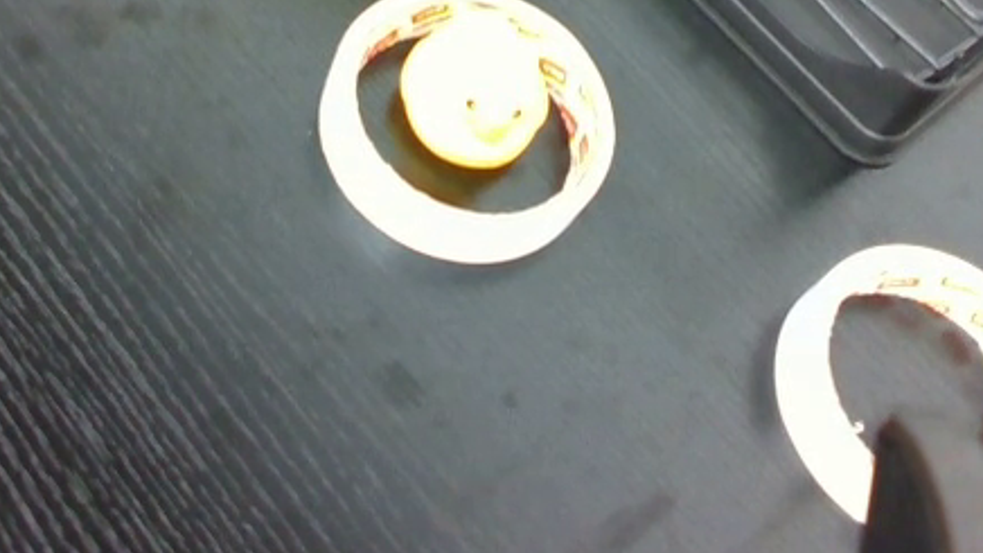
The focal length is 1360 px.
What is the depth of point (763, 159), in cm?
48.4
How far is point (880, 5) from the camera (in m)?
0.508
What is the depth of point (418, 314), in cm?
41.6
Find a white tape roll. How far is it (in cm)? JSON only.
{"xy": [438, 231], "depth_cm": 42.1}
